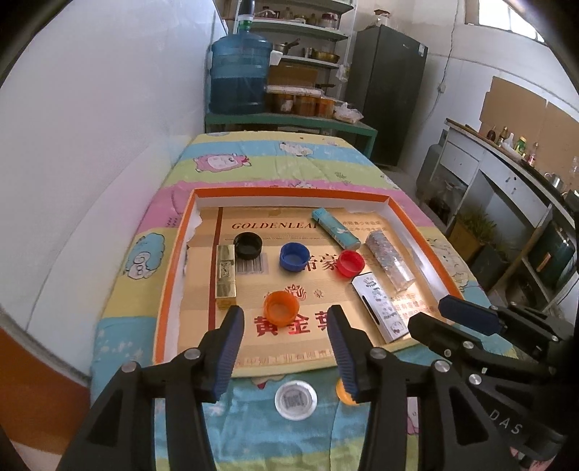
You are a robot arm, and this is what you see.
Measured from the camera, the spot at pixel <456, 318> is 13.0 centimeters away.
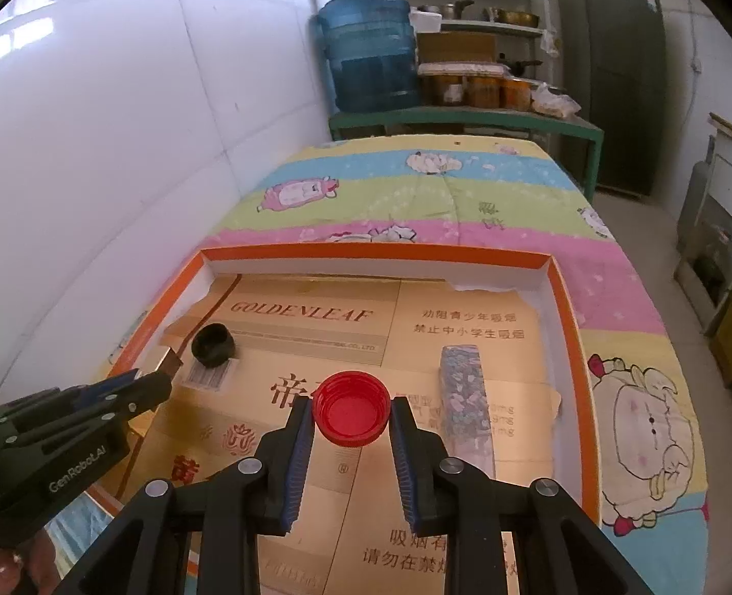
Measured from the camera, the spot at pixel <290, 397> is 17.2 centimeters away.
